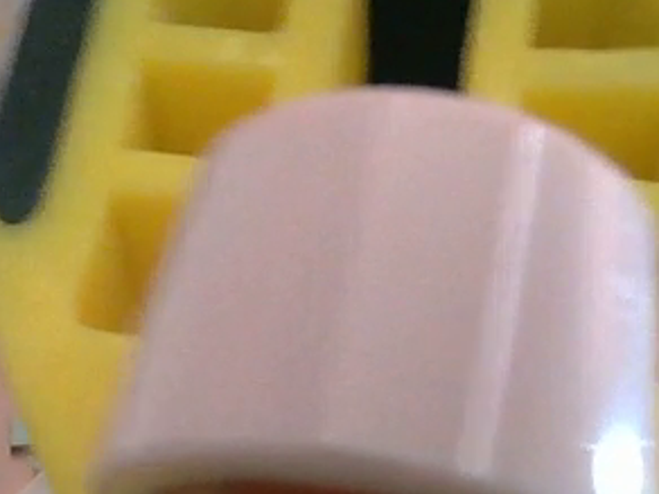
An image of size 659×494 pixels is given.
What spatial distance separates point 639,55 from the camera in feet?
0.210

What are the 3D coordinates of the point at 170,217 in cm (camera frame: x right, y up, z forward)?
(-1.1, 0.2, 6.4)

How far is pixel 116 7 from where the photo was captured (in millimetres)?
71

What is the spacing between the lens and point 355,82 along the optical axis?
0.241 feet

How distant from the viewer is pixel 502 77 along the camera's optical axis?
64 millimetres

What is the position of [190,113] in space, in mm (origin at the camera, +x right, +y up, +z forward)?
(-11, 10, 71)

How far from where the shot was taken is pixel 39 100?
0.068 metres

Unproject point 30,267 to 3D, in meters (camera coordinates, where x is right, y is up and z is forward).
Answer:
(-0.021, -0.001, 0.062)

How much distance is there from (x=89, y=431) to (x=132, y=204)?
0.055ft

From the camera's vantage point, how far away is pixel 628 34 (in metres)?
0.071

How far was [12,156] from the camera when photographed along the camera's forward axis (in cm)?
6.6

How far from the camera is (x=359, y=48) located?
0.250ft

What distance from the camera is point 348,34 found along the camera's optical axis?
70 millimetres
